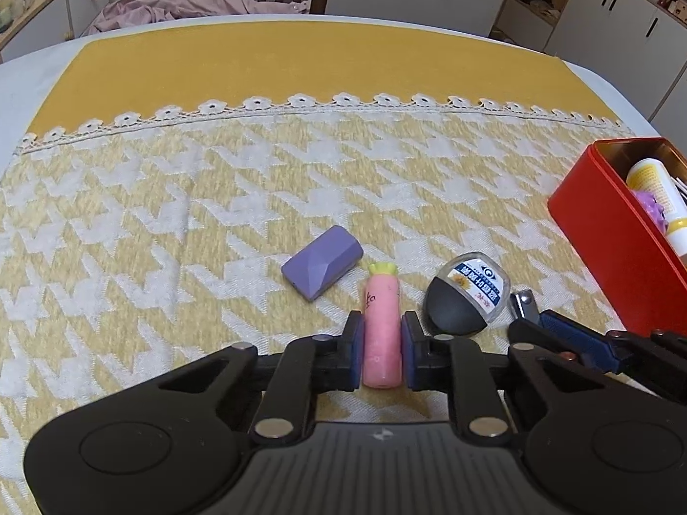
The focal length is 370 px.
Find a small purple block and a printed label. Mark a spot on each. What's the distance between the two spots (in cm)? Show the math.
Small purple block: pixel (332, 254), depth ≈ 17.5 cm
Printed label: pixel (476, 278), depth ≈ 18.3 cm
Offset in the image plane ≈ 7.3 cm
Depth offset = 18.3 − 17.5 = 0.8 cm
Straight-line distance = √(offset in the image plane² + depth offset²) = √(7.3² + 0.8²) = 7.3 cm
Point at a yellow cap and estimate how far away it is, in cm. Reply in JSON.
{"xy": [378, 268], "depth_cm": 17.6}
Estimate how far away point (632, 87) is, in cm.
167.5
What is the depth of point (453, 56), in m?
0.38
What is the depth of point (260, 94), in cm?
26.2
